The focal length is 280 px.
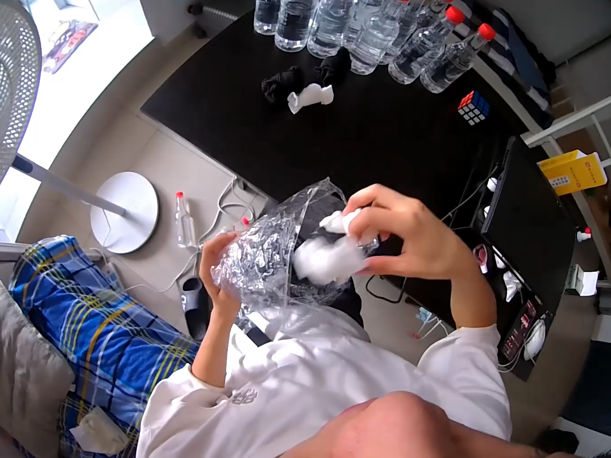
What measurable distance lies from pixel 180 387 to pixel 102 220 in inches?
37.32

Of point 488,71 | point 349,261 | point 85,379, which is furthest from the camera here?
point 488,71

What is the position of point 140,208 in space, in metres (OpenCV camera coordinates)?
(-0.696, -0.094, 1.014)

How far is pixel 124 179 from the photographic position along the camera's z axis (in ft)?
3.271

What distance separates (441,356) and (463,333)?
5.4cm

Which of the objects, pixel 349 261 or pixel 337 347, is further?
pixel 337 347

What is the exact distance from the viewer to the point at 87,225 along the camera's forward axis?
0.986 m

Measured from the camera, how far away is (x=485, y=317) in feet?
1.134

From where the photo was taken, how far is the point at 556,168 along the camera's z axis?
501 mm

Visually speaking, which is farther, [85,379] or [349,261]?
[85,379]

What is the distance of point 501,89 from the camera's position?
41.22 inches

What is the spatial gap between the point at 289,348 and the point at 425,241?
1.229 ft

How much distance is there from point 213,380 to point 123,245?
879 mm

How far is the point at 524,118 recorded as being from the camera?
1128 mm

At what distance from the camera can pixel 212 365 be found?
0.407 m

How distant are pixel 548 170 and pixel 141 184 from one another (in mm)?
1459

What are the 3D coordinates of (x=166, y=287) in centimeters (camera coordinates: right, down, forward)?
(-59.1, 24.5, 104.7)

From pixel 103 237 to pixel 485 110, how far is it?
4.708 feet

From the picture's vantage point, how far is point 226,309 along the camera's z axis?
38.4 centimetres

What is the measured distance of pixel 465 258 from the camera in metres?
0.263

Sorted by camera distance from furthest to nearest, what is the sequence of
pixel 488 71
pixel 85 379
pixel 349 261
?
pixel 488 71 > pixel 85 379 > pixel 349 261

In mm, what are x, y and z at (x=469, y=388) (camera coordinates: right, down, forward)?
(211, 201, 263)
